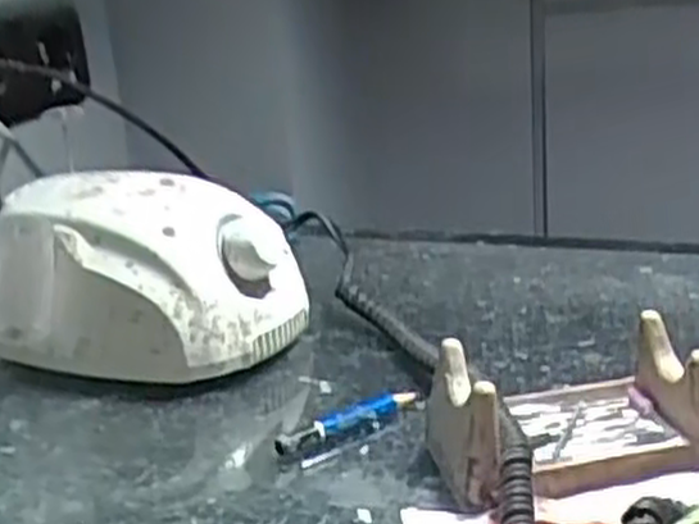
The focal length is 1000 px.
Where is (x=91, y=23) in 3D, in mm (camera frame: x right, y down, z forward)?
(-198, -183, 774)

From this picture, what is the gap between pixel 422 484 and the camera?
0.363 meters

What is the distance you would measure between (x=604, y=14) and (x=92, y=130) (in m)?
0.406

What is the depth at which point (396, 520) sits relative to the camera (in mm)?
340

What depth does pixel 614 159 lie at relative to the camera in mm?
980

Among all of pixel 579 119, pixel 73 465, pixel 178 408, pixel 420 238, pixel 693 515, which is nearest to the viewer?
pixel 693 515

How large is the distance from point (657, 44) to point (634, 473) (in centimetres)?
59.3

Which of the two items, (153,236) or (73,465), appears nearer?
(73,465)

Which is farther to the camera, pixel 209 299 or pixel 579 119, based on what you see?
pixel 579 119

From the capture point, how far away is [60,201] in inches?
18.81

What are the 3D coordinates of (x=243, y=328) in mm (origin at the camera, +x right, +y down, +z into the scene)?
(-48, 30, 456)

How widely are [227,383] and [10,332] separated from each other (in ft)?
0.322

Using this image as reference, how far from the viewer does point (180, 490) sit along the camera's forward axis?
0.374 meters

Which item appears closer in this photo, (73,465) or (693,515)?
(693,515)

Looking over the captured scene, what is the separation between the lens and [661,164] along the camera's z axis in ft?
3.277

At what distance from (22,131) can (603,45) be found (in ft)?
1.543

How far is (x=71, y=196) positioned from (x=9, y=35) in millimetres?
243

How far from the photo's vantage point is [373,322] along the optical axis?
50.0 centimetres

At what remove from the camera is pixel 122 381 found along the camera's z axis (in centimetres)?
45.9

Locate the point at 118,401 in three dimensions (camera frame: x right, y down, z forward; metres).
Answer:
(-0.102, 0.062, 0.448)

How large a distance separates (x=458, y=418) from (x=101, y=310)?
0.181 meters

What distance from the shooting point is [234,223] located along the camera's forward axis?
468mm

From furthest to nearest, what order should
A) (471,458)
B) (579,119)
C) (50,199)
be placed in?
1. (579,119)
2. (50,199)
3. (471,458)
